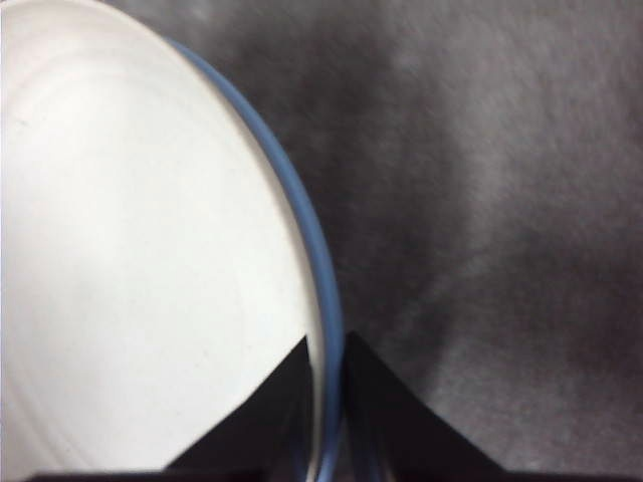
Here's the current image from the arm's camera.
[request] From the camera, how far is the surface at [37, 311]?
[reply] 19.3 centimeters
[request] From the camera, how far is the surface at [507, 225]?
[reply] 14.6 centimeters
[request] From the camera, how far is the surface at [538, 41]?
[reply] 15.2 centimeters
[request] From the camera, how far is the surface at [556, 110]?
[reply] 14.5 centimeters
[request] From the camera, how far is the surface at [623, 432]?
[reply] 12.2 centimeters
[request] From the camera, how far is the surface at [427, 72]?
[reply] 17.0 centimeters
